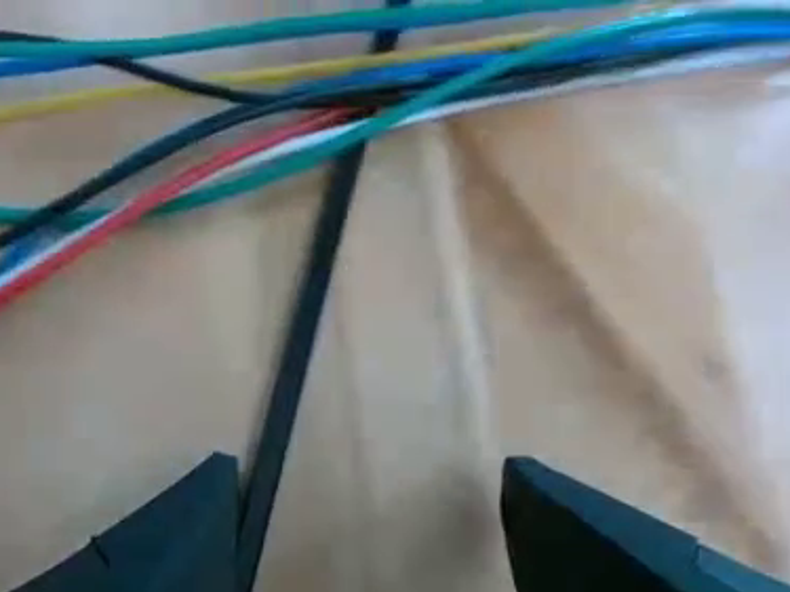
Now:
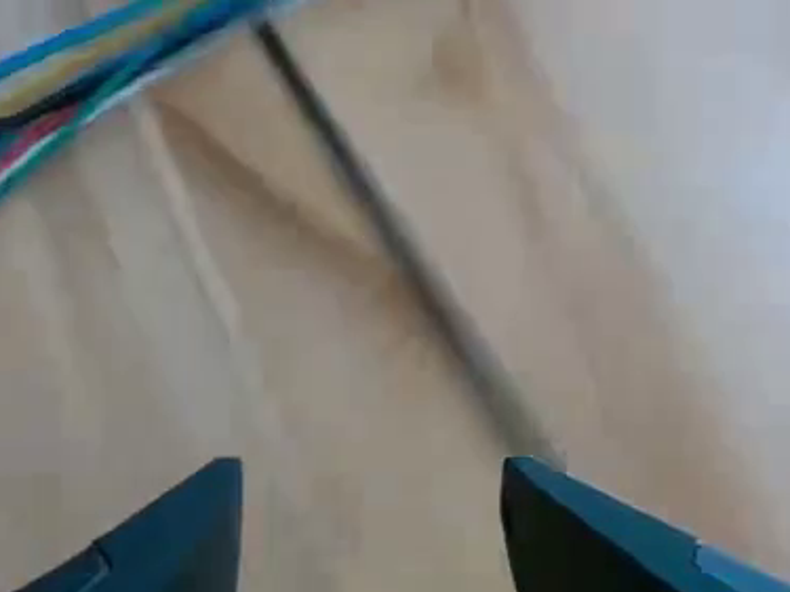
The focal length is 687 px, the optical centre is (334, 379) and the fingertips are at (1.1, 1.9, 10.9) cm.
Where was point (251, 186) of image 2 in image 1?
[541, 260]
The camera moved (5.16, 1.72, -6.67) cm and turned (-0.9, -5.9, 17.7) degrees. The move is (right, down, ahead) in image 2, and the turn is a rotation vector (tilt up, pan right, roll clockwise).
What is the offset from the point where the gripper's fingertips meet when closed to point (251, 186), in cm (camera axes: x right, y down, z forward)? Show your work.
Same point in image 1: (541, 260)
Lens distortion: small
Without the rotation = (541, 260) rotated by (0.9, 5.9, -17.7) degrees = (570, 174)
Disparity in x = 570 - 251 = 319 px
Pixels from centre = 570 - 334 = 236 px
Depth = (focal length × move right - pixels from centre × move ahead) / disparity = (687 × 5.16 - 236 × (-6.67)) / 319 = (3544.92 - (-1574.12)) / 319 = 5119.04 / 319 = 16.0 cm
Right of the camera = (x - centre x) × depth / focal length = (251 - 334) × 16.0 / 687 = -1.9 cm
Down from the camera = (y - centre y) × depth / focal length = (186 - 379) × 16.0 / 687 = -4.5 cm
From the fingertips = (right, down, depth) - fingertips = (-1.9, -4.5, 16.0) - (1.1, 1.9, 10.9) = (-3.0, -6.4, 5.1) cm
Between the fingers? no
